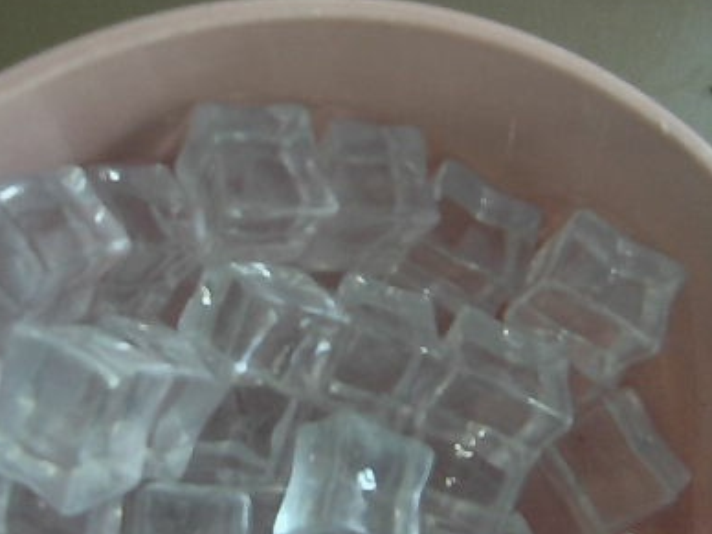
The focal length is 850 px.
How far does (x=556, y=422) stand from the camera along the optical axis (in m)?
0.18

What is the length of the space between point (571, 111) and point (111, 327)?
0.290 feet

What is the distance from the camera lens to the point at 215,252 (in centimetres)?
15.8

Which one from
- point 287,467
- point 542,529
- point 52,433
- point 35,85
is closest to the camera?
point 35,85

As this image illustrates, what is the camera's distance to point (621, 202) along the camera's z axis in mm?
166

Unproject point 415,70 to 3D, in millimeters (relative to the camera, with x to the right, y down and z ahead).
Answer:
(10, -33, 145)

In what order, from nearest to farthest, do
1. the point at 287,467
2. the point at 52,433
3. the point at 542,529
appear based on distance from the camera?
the point at 52,433 < the point at 287,467 < the point at 542,529

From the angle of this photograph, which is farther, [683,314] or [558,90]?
[683,314]

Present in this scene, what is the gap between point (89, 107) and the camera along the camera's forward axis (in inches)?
5.03

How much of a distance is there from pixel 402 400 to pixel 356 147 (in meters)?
0.05

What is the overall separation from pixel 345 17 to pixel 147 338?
2.61 inches

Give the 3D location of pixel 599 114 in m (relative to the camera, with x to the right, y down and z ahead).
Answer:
(0.041, -0.026, 0.147)

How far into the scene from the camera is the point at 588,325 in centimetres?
17.9

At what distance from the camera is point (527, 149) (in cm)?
16.4

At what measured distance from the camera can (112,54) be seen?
4.53 inches

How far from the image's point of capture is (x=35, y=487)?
142 millimetres

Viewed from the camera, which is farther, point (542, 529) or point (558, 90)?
point (542, 529)

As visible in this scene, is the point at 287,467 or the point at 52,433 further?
the point at 287,467

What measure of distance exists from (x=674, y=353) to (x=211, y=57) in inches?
4.47

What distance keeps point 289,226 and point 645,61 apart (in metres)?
0.15

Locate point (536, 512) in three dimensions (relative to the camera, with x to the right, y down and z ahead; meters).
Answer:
(0.038, 0.052, 0.185)

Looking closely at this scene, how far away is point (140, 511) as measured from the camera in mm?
154
